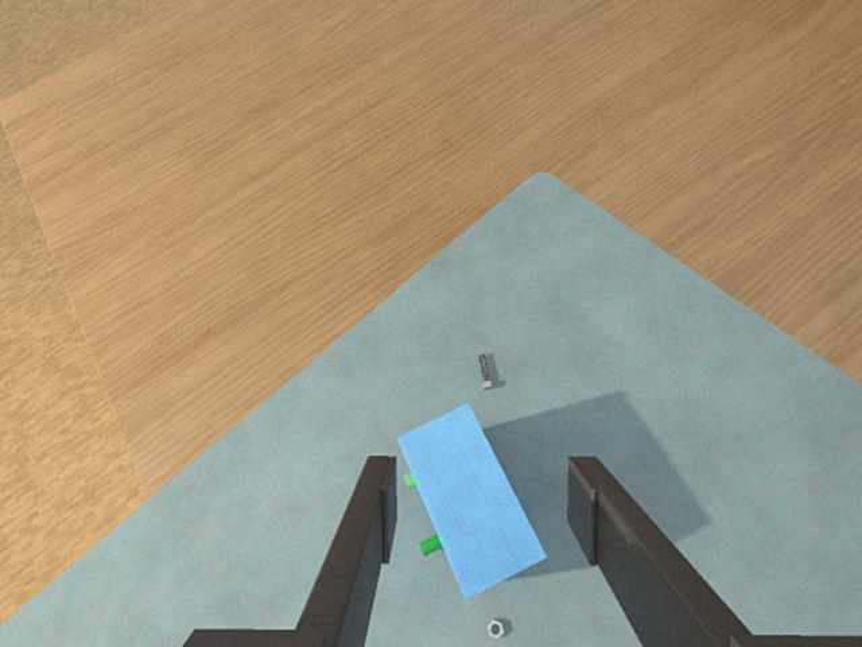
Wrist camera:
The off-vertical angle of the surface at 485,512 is 90 deg.
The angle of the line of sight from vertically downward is 26 deg.
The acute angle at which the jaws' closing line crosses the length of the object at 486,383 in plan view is 81 deg.
